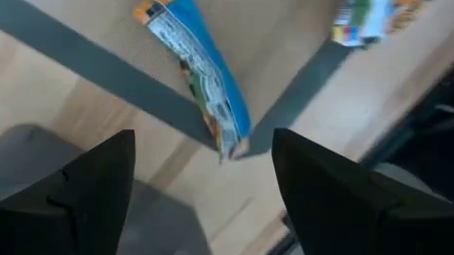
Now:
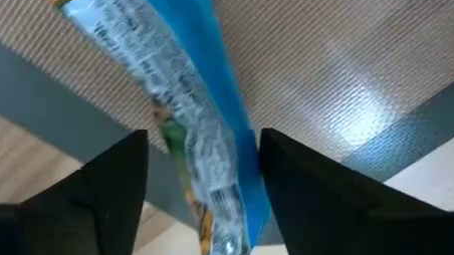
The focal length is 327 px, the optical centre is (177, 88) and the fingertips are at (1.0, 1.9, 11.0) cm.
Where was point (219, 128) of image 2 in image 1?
[214, 70]
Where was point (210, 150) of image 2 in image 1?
[211, 81]
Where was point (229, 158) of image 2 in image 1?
[221, 84]
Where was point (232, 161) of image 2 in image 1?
[222, 86]
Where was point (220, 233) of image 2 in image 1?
[224, 128]
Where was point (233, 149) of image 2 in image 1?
[221, 78]
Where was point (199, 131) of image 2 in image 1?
[205, 74]
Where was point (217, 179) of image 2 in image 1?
[217, 96]
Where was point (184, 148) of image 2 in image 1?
[198, 81]
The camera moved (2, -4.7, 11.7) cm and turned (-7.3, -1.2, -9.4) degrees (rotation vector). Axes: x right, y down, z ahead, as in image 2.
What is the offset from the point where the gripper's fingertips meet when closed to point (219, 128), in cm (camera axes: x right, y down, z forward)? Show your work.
Match in image 1: (214, 70)
Lens distortion: small
Without the rotation = (214, 70) rotated by (7.3, 1.2, 9.4) degrees = (227, 35)
Parallax in y = 35 - 128 = -93 px
Pixels from centre = 35 - 88 = -53 px
Depth = (focal length × move down - pixels from centre × move ahead) / parallax = (327 × (-4.7) - (-53) × 11.7) / (-93) = (-1536.9 - (-620.1)) / (-93) = -916.8 / (-93) = 9.9 cm
Right of the camera = (x - centre x) × depth / focal length = (219 - 177) × 9.9 / 327 = 1.3 cm
Down from the camera = (y - centre y) × depth / focal length = (128 - 88) × 9.9 / 327 = 1.2 cm
Offset = (right, down, depth) - fingertips = (1.3, 1.2, 9.9) - (1.0, 1.9, 11.0) = (0.3, -0.7, -1.1) cm
Between the fingers? maybe
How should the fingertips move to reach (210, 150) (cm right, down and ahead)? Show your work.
Match in image 1: (211, 81)
Lens distortion: small
Without the rotation = (211, 81) rotated by (7.3, 1.2, 9.4) degrees = (222, 45)
Parallax in y = 45 - 150 = -105 px
Pixels from centre = 45 - 88 = -43 px
Depth = (focal length × move down - pixels from centre × move ahead) / parallax = (327 × (-4.7) - (-43) × 11.7) / (-105) = (-1536.9 - (-503.1)) / (-105) = -1033.8 / (-105) = 9.8 cm
Right of the camera = (x - centre x) × depth / focal length = (210 - 177) × 9.8 / 327 = 1.0 cm
Down from the camera = (y - centre y) × depth / focal length = (150 - 88) × 9.8 / 327 = 1.9 cm
Offset = (right, down, depth) - fingertips = (1.0, 1.9, 9.8) - (1.0, 1.9, 11.0) = (0.0, 0.0, -1.2) cm
Between the fingers? yes
